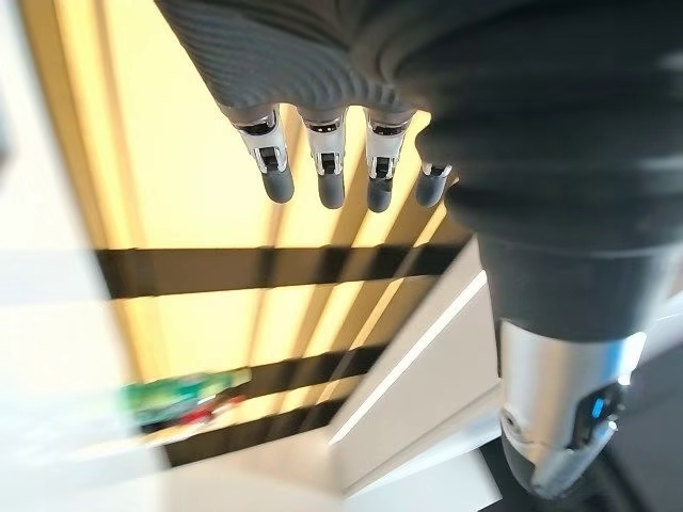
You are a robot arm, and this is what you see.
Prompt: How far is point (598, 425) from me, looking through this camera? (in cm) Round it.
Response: 8

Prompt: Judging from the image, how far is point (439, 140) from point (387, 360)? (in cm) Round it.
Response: 118

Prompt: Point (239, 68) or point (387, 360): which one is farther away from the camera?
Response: point (387, 360)

